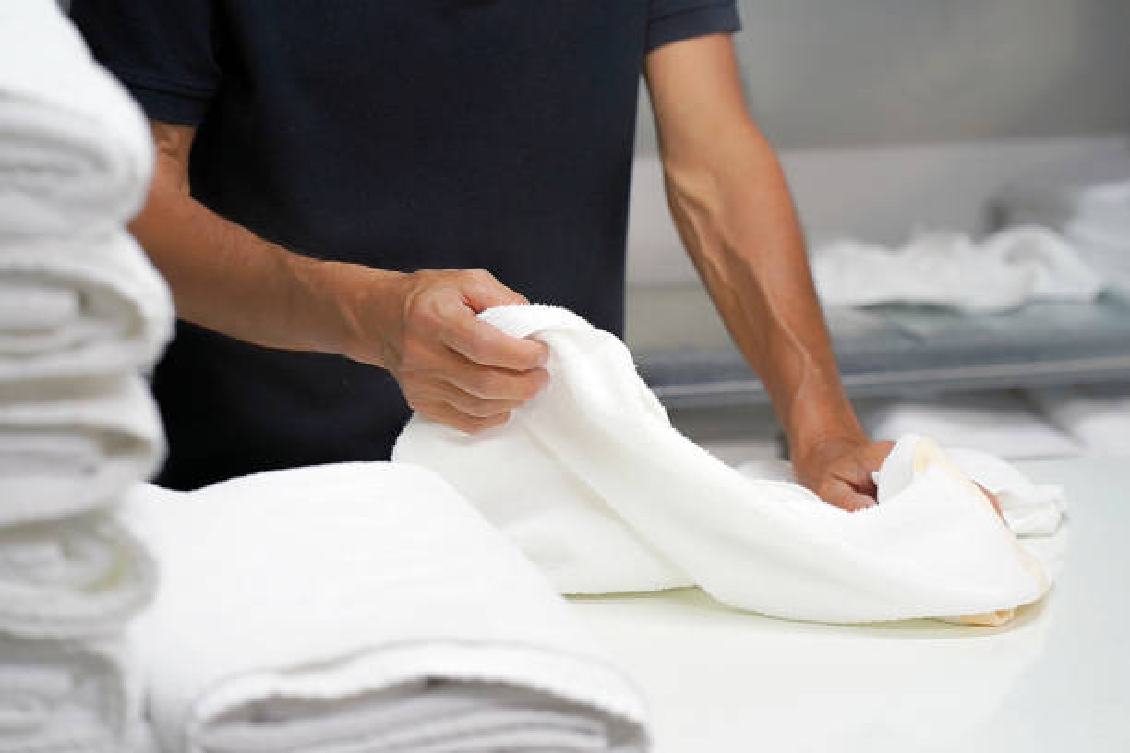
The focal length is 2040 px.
<question>The length of the white linen on shelf located at [957, 270] is what, in feet?</question>
<answer>Approximately 1.1 ft.</answer>
<question>Work out how far the white linen on shelf located at [957, 270] is from the camera's viewpoint. Report lengths in feet.</question>
<answer>Roughly 8.4 ft from the viewpoint.</answer>
